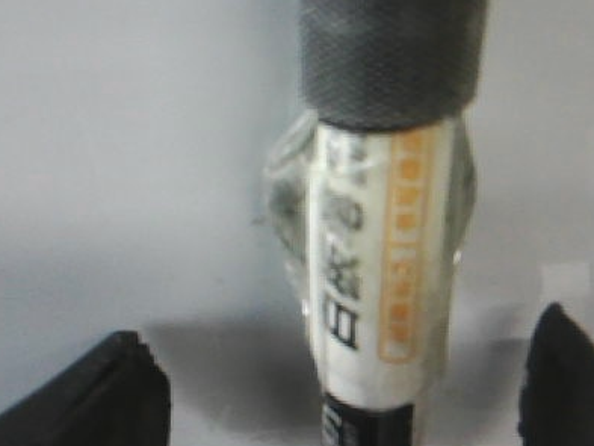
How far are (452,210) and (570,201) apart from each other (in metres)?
0.03

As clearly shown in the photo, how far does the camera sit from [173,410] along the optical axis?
13.3 centimetres

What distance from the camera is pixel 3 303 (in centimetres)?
12.0

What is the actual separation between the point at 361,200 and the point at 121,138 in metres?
0.04

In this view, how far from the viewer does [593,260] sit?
4.56 inches

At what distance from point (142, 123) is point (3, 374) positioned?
2.12 inches

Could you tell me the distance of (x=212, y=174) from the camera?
0.11 m

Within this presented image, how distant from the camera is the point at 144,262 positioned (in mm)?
116

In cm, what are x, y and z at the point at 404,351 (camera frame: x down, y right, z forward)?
(1.6, 1.3, 9.0)

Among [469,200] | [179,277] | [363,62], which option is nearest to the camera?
[363,62]

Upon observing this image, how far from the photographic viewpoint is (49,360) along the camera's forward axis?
12.7 centimetres

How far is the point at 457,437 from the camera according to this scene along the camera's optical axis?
0.14 m

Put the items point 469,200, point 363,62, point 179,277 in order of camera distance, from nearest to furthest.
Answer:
point 363,62, point 469,200, point 179,277

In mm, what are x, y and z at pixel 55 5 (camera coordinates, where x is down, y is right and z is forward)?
(-27, -30, 95)

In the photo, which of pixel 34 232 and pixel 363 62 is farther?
pixel 34 232

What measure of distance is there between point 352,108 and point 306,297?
0.103ft

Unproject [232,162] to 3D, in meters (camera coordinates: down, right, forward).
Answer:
(-0.009, -0.009, 0.107)

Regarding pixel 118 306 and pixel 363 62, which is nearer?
pixel 363 62

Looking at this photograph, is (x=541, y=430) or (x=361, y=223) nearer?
(x=361, y=223)

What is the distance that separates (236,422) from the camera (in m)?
0.14

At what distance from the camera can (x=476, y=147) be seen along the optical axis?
10.5 centimetres
